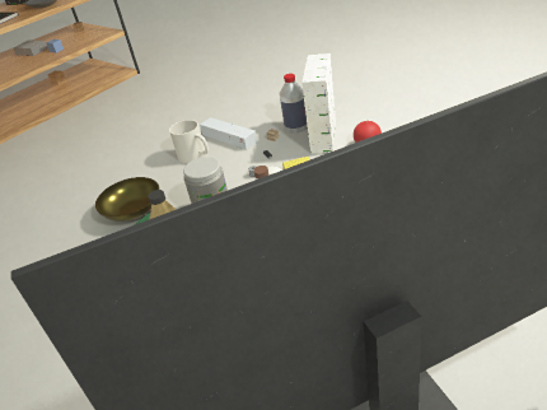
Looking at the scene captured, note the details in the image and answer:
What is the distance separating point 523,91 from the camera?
46.0cm

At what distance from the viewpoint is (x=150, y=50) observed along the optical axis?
2.14 meters

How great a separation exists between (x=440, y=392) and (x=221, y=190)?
61.0 centimetres

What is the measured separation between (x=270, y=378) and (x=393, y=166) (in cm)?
25.2

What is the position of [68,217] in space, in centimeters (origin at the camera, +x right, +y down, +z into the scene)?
(-50.3, 2.9, 126.9)

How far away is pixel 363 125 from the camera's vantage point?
1278 mm

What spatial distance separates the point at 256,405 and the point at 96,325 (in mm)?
219

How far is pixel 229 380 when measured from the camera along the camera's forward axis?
50.4cm

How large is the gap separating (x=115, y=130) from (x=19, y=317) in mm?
737

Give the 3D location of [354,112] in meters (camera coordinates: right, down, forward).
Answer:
(0.232, -0.266, 1.470)

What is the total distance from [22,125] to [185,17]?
105.9 centimetres

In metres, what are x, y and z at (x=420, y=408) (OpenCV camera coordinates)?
(0.211, 0.290, 0.741)

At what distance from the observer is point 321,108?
1246mm

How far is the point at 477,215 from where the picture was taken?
0.53 meters

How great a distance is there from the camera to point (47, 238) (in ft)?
3.98

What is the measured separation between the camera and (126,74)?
6.301 ft

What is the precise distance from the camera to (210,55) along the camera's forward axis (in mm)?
1995
